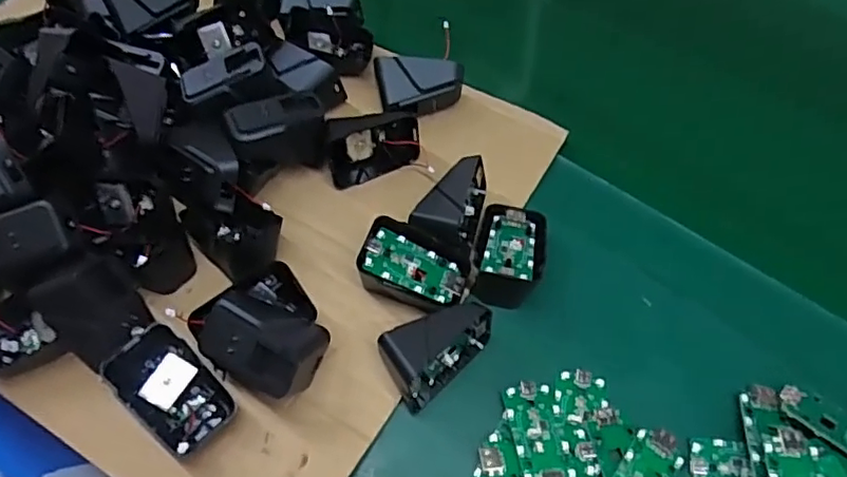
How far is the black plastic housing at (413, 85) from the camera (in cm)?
46.3
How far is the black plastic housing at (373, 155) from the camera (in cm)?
44.4
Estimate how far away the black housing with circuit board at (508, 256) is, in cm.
40.4
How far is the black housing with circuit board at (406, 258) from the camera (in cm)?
39.3
